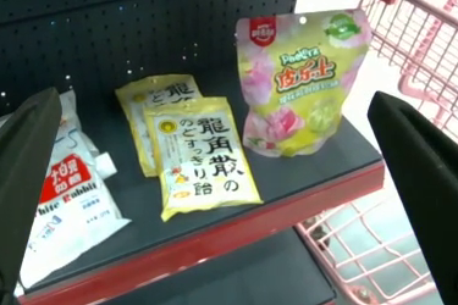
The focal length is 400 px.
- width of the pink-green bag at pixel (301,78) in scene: 16 cm
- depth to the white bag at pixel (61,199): 50 cm
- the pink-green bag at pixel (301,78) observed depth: 52 cm
